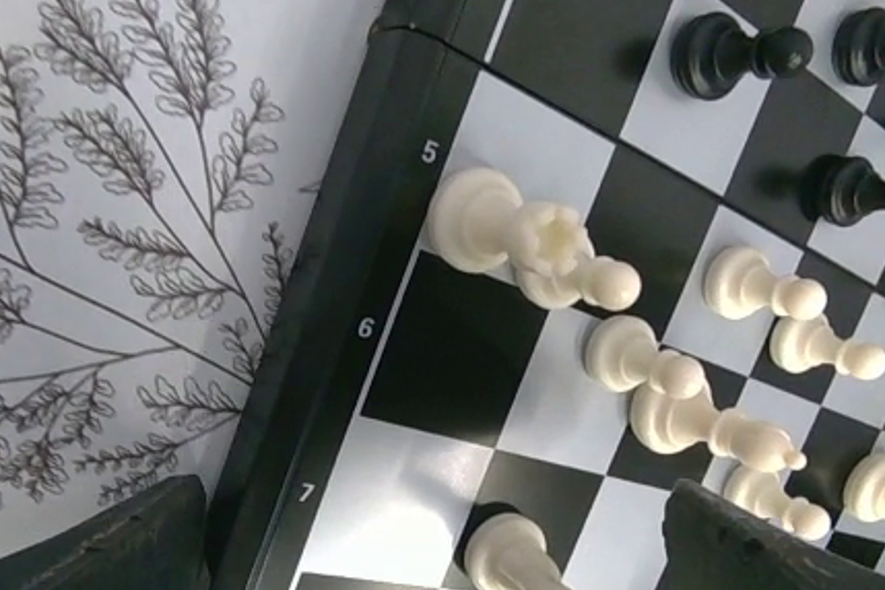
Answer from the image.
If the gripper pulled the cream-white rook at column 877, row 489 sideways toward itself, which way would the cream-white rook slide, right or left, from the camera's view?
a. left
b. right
a
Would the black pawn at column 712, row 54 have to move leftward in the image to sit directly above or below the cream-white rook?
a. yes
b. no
b
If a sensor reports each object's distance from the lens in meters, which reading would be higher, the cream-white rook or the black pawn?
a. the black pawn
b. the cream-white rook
b
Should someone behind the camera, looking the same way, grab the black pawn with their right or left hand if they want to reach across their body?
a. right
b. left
b
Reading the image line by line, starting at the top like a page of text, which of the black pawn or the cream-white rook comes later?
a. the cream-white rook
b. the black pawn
a
